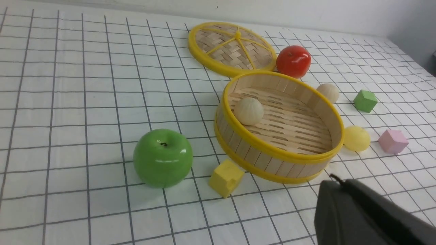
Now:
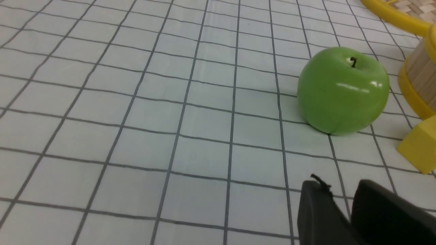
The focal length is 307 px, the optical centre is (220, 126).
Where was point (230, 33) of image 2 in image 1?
[78, 110]
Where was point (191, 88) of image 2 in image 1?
[50, 177]
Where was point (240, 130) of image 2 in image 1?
[96, 204]
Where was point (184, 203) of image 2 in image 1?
out of view
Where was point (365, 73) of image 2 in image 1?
[173, 150]
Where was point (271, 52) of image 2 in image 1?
[116, 122]
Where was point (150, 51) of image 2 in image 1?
[7, 150]
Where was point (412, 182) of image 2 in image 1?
[217, 207]
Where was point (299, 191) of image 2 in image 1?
[142, 240]
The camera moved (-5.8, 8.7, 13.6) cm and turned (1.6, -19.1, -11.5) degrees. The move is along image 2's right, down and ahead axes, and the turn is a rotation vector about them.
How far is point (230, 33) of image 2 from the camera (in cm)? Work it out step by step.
Match in image 1: (78, 110)
Lens distortion: small
With the camera's turn undone = (78, 110) rotated by (-1.6, 19.1, 11.5) degrees = (193, 104)
Disparity in y = 104 - 33 = 71 px
Pixels from centre = 104 - 126 = -22 px
Depth = (focal length × move down - pixels from centre × move ahead) / disparity = (307 × 8.7 - (-22) × 13.6) / 71 = (2670.9 - (-299.2)) / 71 = 2970.1 / 71 = 41.8 cm
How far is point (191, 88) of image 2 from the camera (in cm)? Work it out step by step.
Match in image 1: (50, 177)
Lens distortion: small
With the camera's turn undone = (50, 177) rotated by (-1.6, 19.1, 11.5) degrees = (159, 158)
Disparity in y = 158 - 88 = 70 px
Pixels from centre = 158 - 126 = 32 px
Depth = (focal length × move down - pixels from centre × move ahead) / disparity = (307 × 8.7 - 32 × 13.6) / 70 = (2670.9 - 435.2) / 70 = 2235.7 / 70 = 31.9 cm
